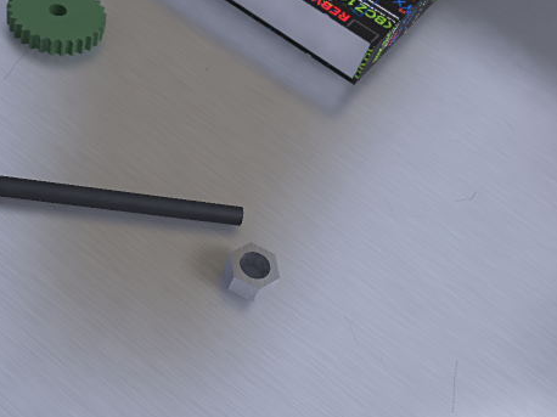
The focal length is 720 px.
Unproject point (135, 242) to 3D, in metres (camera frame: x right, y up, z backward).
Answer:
(-0.048, -0.012, -0.240)

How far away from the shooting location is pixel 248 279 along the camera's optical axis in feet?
0.77

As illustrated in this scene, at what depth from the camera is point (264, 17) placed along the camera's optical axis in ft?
1.09

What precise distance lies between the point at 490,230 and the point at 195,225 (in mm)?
124

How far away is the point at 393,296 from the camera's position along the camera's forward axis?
0.856ft

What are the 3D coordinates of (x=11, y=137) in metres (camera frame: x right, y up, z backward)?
(-0.095, 0.025, -0.250)

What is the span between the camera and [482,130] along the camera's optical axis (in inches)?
13.24

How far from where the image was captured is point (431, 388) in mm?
242

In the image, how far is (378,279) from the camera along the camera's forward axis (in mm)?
264

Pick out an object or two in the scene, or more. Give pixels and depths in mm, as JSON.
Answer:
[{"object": "nut", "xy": [256, 260], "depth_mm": 246}, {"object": "gear", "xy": [56, 17], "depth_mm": 284}]

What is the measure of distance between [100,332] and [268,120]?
0.392 ft

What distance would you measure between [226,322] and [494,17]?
25.9 cm

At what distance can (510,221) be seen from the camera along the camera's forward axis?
0.30 metres

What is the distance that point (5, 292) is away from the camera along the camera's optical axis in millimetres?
214
